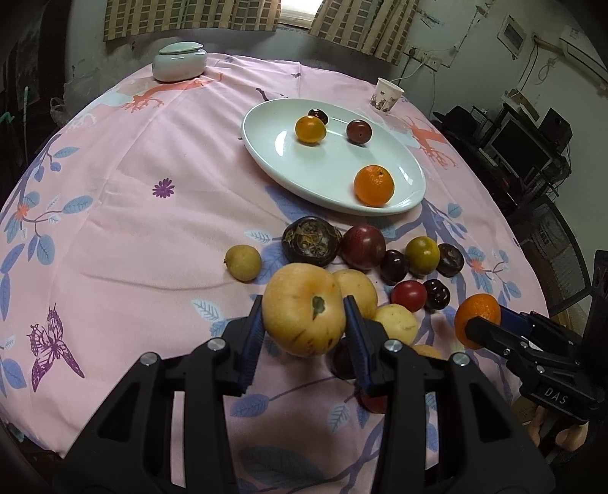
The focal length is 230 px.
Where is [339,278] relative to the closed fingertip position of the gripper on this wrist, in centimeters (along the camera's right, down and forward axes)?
(2.6, -0.8, 3.6)

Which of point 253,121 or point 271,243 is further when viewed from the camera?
point 253,121

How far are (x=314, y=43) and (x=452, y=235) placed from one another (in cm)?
113.3

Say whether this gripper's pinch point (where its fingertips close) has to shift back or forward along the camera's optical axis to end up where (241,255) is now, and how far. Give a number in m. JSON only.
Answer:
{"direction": "forward", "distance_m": 0.034}

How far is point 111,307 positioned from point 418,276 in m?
0.281

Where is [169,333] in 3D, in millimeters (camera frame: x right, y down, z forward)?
(-94, 64, 134)

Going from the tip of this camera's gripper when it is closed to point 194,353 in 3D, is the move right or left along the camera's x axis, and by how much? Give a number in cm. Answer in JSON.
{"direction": "left", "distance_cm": 3.9}

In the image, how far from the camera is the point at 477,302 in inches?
5.38

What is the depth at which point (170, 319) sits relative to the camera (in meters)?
0.140

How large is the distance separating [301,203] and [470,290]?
230 millimetres

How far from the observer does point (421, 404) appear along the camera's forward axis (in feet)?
0.154

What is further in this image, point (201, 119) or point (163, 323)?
point (201, 119)

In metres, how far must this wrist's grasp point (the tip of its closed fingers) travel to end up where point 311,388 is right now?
0.066

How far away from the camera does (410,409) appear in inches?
1.81

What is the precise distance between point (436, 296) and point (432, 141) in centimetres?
44.3

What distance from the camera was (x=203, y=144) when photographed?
25.8cm

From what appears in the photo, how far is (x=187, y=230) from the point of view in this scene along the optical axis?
7.26 inches

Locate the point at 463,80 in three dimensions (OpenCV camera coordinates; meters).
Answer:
(1.006, -1.010, 0.943)

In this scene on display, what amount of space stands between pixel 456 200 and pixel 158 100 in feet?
1.857

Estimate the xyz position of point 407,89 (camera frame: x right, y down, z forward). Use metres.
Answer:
(0.595, -0.874, 1.046)

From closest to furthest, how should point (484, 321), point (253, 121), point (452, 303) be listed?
point (484, 321) → point (452, 303) → point (253, 121)

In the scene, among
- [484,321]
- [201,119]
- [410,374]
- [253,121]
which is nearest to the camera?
[410,374]

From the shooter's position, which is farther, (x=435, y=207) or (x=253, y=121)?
(x=435, y=207)

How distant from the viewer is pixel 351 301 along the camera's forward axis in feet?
0.360

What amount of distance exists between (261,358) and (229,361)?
0.265ft

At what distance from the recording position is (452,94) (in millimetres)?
1034

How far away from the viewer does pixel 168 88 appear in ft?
1.144
